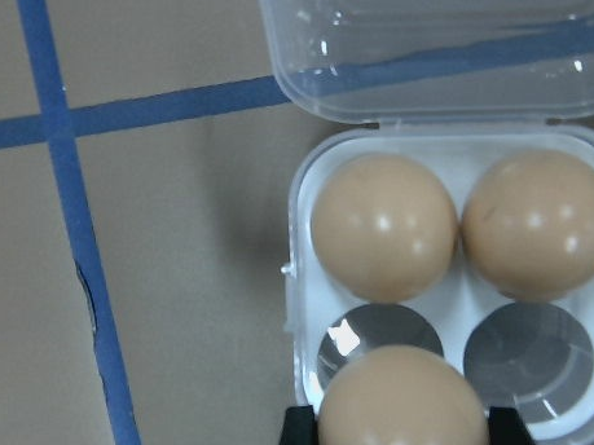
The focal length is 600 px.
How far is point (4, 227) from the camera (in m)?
0.219
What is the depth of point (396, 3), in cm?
20.1
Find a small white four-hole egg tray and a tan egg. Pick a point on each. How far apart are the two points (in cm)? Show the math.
Small white four-hole egg tray: at (462, 151), depth ≈ 17.6 cm
Tan egg: at (403, 435), depth ≈ 13.1 cm
Offset across the image ≈ 7.3 cm
Depth offset = 17.6 − 13.1 = 4.5 cm
Distance = √(offset across the image² + depth offset²) = √(7.3² + 4.5²) = 8.6 cm
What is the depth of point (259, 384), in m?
0.226
